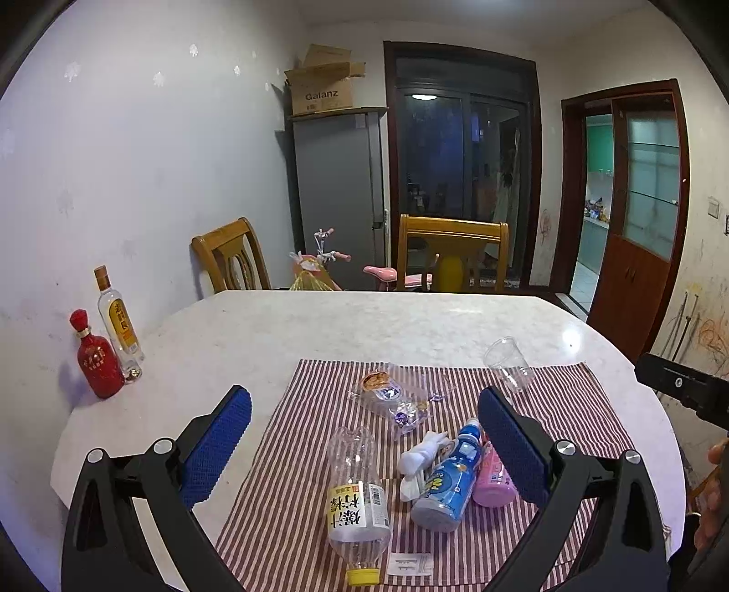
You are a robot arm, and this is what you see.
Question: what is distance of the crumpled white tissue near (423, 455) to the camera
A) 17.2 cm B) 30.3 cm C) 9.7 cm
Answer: B

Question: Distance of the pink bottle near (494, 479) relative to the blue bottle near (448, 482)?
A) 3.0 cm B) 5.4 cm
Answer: B

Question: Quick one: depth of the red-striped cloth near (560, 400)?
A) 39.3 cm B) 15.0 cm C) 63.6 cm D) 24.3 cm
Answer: A

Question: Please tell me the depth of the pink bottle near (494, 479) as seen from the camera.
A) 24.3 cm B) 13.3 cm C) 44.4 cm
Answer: A

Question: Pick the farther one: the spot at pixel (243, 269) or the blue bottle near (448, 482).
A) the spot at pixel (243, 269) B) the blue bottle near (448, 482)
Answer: A

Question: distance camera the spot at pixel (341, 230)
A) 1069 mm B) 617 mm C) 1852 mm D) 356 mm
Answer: C

